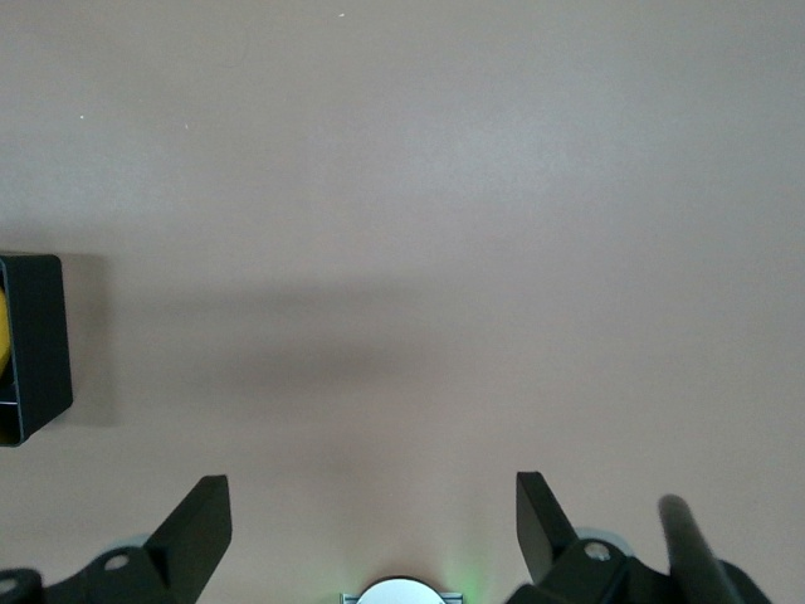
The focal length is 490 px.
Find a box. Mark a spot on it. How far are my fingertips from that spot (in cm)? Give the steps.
Where the fingertips would meet: pixel (373, 481), depth ≈ 16.4 cm
Box: pixel (35, 347), depth ≈ 62.0 cm
Ahead = object depth − fingertip depth = 62.0 − 16.4 = 45.6 cm
Right of the fingertips ≈ -46.5 cm
Down from the fingertips ≈ -0.3 cm
Distance = √(ahead² + right² + down²) = √(45.6² + (-46.5)² + (-0.3)²) = 65.1 cm
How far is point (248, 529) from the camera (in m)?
0.74
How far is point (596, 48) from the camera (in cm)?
58.7
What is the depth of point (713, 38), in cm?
57.9
